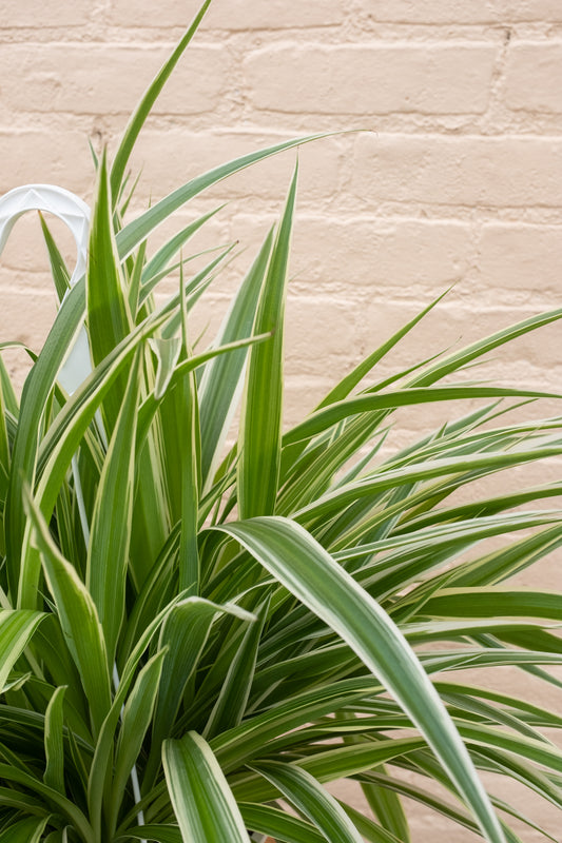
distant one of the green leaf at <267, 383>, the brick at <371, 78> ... the brick
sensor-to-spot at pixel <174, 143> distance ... 1138 mm
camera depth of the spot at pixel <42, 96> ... 1155 mm
